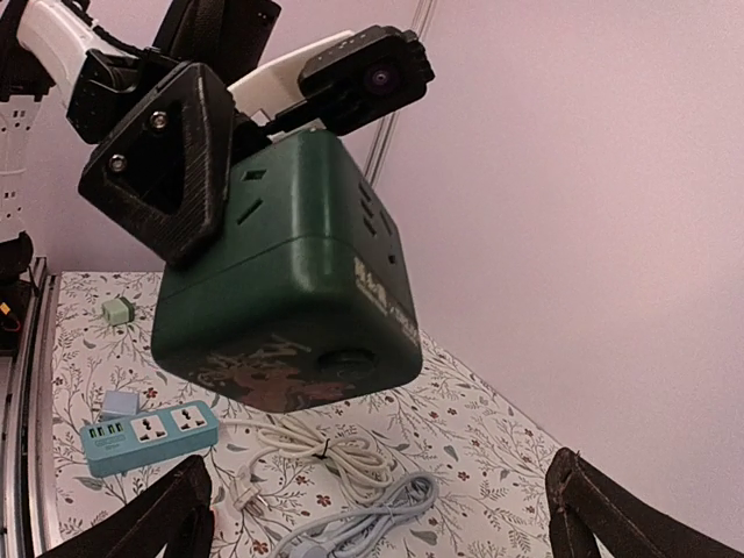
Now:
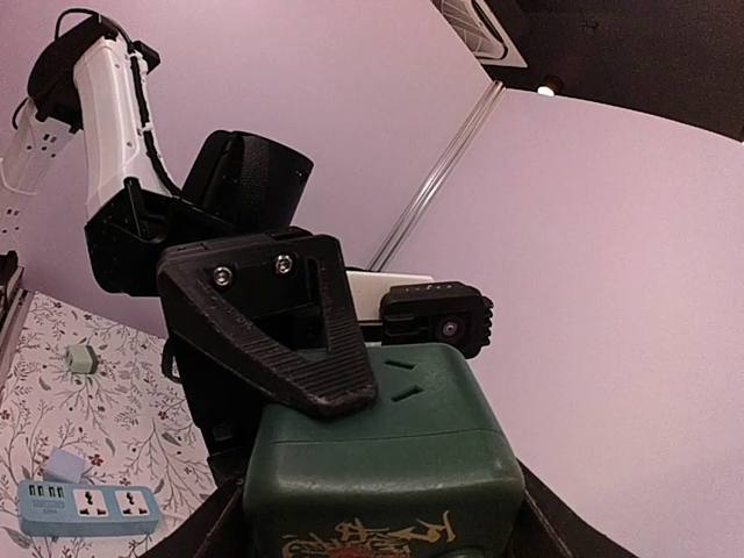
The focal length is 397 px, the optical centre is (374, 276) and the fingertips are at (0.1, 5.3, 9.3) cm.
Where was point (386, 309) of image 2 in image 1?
[302, 88]
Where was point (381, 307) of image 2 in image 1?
[299, 86]
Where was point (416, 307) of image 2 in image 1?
[330, 73]
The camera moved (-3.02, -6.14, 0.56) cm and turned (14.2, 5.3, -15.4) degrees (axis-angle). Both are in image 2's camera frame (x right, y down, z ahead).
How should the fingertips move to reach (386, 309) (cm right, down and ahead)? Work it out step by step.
Match in image 1: (302, 88)
Lens distortion: too large to triangulate
Depth ≈ 17.5 cm
Right of the camera = (x - centre x) * depth / focal length = (386 - 374) * 17.5 / 397 = 0.5 cm
Down from the camera = (y - centre y) * depth / focal length = (309 - 276) * 17.5 / 397 = 1.5 cm
From the fingertips = (right, down, depth) - fingertips = (0.5, 1.5, 17.5) - (0.1, 5.3, 9.3) = (0.4, -3.8, 8.2) cm
If I closed now, would that point be between the fingertips? no
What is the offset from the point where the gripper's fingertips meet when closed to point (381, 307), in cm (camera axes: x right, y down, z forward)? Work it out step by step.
Match in image 1: (299, 86)
Lens distortion: too large to triangulate
Depth ≈ 17.8 cm
Right of the camera = (x - centre x) * depth / focal length = (381 - 374) * 17.8 / 397 = 0.3 cm
Down from the camera = (y - centre y) * depth / focal length = (307 - 276) * 17.8 / 397 = 1.4 cm
From the fingertips = (right, down, depth) - fingertips = (0.3, 1.4, 17.8) - (0.1, 5.3, 9.3) = (0.2, -3.9, 8.5) cm
If I closed now, would that point be between the fingertips? no
